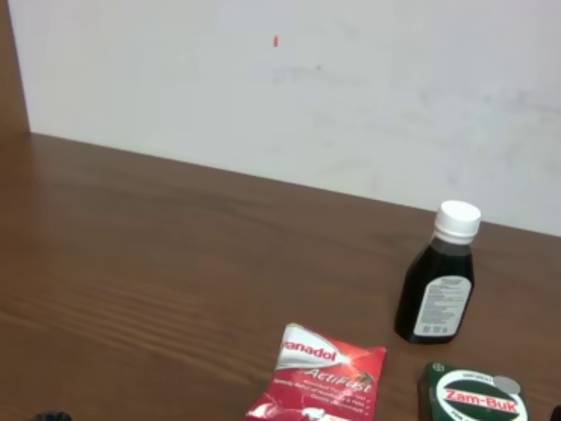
**Identify the smaller object in real life: the red Panadol packet or the white cap at (458, 215).
[a] the white cap
[b] the red Panadol packet**
a

**Which way across the photo must the white cap at (458, 215) be dragged so that it reaches the red Panadol packet? Select right or left.
[a] left
[b] right**
a

**Starting at the white cap at (458, 215) in the picture, would you move down or up to reach the red Panadol packet?
[a] down
[b] up**
a

